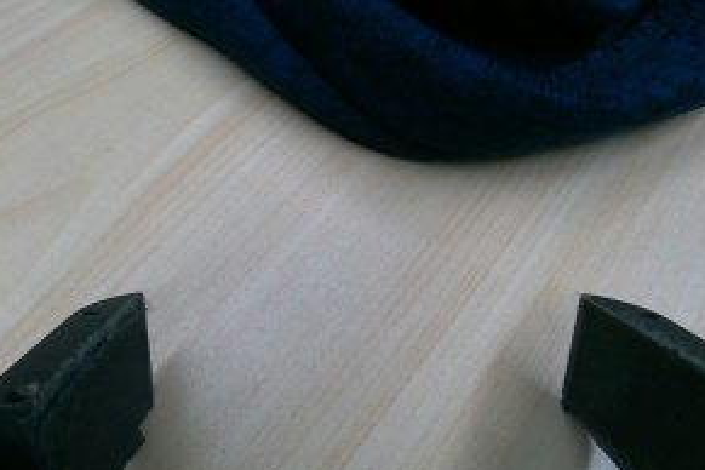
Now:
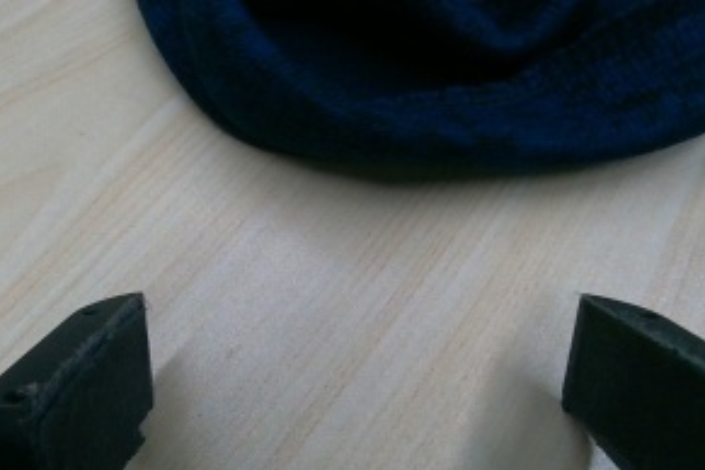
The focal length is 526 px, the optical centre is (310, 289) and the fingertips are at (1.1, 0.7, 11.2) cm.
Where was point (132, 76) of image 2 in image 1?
[161, 90]
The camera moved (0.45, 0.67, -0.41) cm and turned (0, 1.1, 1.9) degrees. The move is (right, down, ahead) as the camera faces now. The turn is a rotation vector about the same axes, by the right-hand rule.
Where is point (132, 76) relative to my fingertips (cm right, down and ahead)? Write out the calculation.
Match in image 1: (161, 90)
Lens distortion: small
With the camera's turn undone = (161, 90) rotated by (0, -1.1, -1.9) degrees = (143, 94)
Shift in y = 94 − 76 = 18 px
Pixels from centre = 94 − 289 = -195 px
Depth = (focal length × move down − pixels from centre × move ahead) ÷ shift = (526 × 0.67 − (-195) × (-0.41)) ÷ 18 = (352.42 − 79.95) ÷ 18 = 272.47 ÷ 18 = 15.1 cm
Right of the camera = (x − centre x) × depth ÷ focal length = (132 − 310) × 15.1 ÷ 526 = -5.1 cm
Down from the camera = (y − centre y) × depth ÷ focal length = (76 − 289) × 15.1 ÷ 526 = -6.1 cm
From the fingertips = (right, down, depth) − fingertips = (-5.1, -6.1, 15.1) − (1.1, 0.7, 11.2) = (-6.2, -6.8, 3.9) cm
Between the fingers? no
